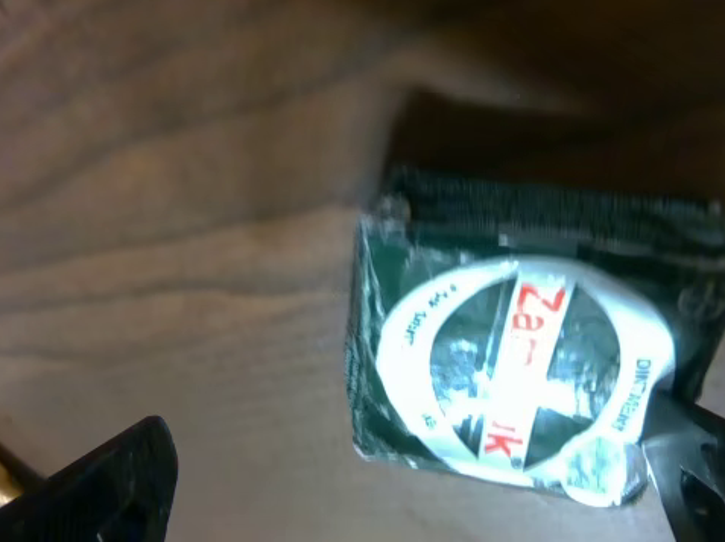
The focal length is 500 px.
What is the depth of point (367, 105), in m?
0.10
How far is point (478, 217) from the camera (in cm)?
8.8
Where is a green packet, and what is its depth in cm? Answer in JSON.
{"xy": [547, 296], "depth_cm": 8.6}
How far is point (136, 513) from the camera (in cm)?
8.4
